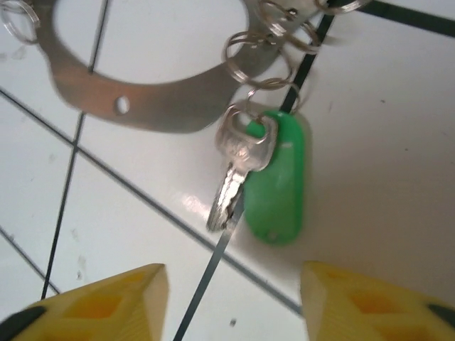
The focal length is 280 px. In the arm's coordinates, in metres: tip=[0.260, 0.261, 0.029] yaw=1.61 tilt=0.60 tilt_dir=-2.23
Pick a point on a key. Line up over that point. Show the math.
Key: at (237, 170)
Going straight down, the gripper lands at: (256, 256)
Gap right in the picture ≈ -0.007 m
Gap up in the picture ≈ 0.034 m
Picture right, in the arm's axes = (cos(yaw), sin(yaw)) = (cos(1.61), sin(1.61)) = (-0.039, 0.999)
Picture up, in the arm's axes = (-sin(yaw), cos(yaw)) = (-0.999, -0.039)
Move = gap right * picture right + gap up * picture up = -0.007 * (-0.039, 0.999) + 0.034 * (-0.999, -0.039) = (-0.034, -0.008) m
Target = tip + move = (0.260, 0.261) + (-0.034, -0.008) = (0.226, 0.253) m
Distance to move = sqrt((-0.034)^2 + (-0.008)^2) = 0.035 m
Lined up before the move (within 0.02 m)? 0.035 >= 0.02, so no
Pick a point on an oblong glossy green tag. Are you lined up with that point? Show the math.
Oblong glossy green tag: at (279, 186)
Going straight down, the gripper lands at: (256, 256)
Gap right in the picture ≈ 0.011 m
Gap up in the picture ≈ 0.029 m
Picture right, in the arm's axes = (cos(yaw), sin(yaw)) = (cos(1.61), sin(1.61)) = (-0.039, 0.999)
Picture up, in the arm's axes = (-sin(yaw), cos(yaw)) = (-0.999, -0.039)
Move = gap right * picture right + gap up * picture up = 0.011 * (-0.039, 0.999) + 0.029 * (-0.999, -0.039) = (-0.029, 0.010) m
Target = tip + move = (0.260, 0.261) + (-0.029, 0.010) = (0.231, 0.271) m
Distance to move = sqrt((-0.029)^2 + 0.010^2) = 0.031 m
Lined up (within 0.02 m)? 0.031 >= 0.02, so no
